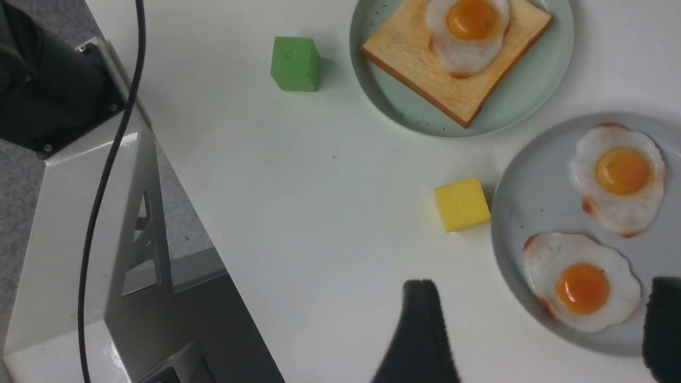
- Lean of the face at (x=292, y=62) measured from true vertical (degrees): 87°
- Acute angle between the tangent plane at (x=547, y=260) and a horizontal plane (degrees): 4°
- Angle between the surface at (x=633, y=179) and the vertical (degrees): 80°
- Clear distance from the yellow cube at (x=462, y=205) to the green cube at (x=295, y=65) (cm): 14.3 centimeters
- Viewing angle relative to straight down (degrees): 15°
